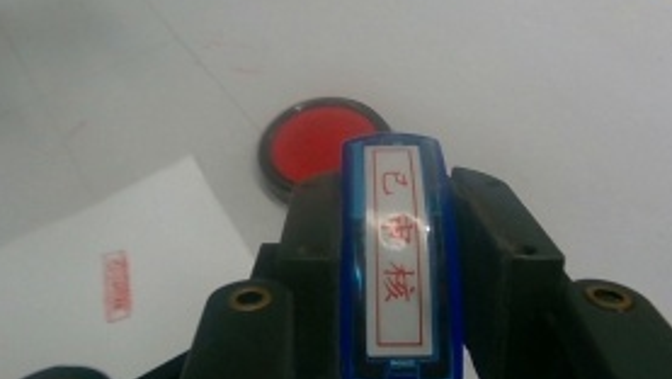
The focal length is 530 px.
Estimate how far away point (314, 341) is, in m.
0.077
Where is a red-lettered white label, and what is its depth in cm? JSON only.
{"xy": [396, 210], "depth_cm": 9.1}
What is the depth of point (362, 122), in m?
0.274
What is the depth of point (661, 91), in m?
0.297
